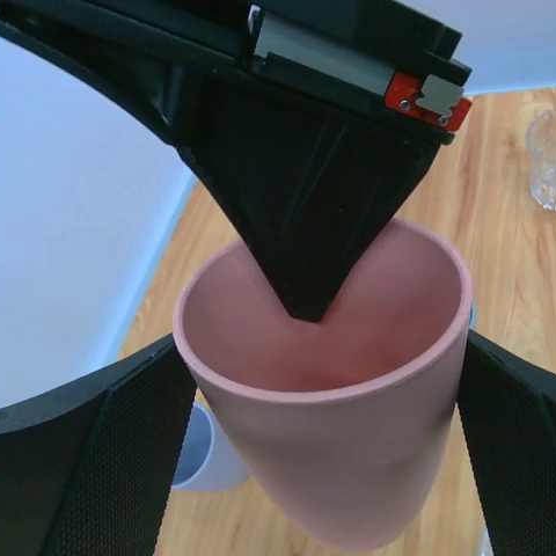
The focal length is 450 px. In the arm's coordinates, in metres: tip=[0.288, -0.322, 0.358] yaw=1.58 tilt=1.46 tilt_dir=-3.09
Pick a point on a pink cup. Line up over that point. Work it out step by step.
Pink cup: pixel (335, 408)
Going straight down, the gripper lands at: (360, 384)
Gap right in the image: about 0.018 m, after correcting for the viewing angle (in raw pixels, the point is left of the landing spot)
Gap up in the image: about -0.035 m
Image right, in the arm's axes = (cos(yaw), sin(yaw)) = (cos(1.58), sin(1.58)) = (-0.009, 1.000)
Image up, in the arm's axes = (-sin(yaw), cos(yaw)) = (-1.000, -0.009)
Move = gap right * image right + gap up * image up = 0.018 * (-0.009, 1.000) + (-0.035) * (-1.000, -0.009) = (0.035, 0.018) m
New position = tip + move = (0.288, -0.322) + (0.035, 0.018) = (0.323, -0.304) m
Distance to move = sqrt(0.035^2 + 0.018^2) = 0.039 m
Lined up already (within 0.02 m)? 0.039 >= 0.02, so no
